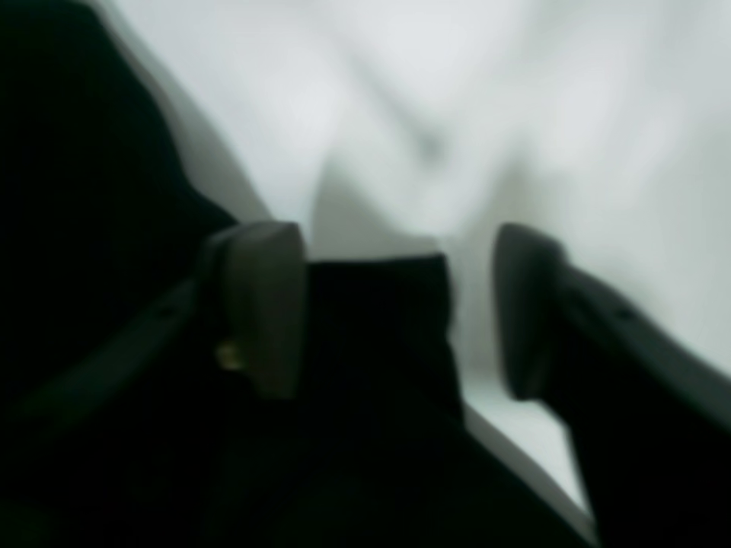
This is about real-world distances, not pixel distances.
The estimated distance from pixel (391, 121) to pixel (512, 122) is 3.6 centimetres.
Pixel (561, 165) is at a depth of 11.6 centimetres.
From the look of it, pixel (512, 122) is 11.9 centimetres from the camera.
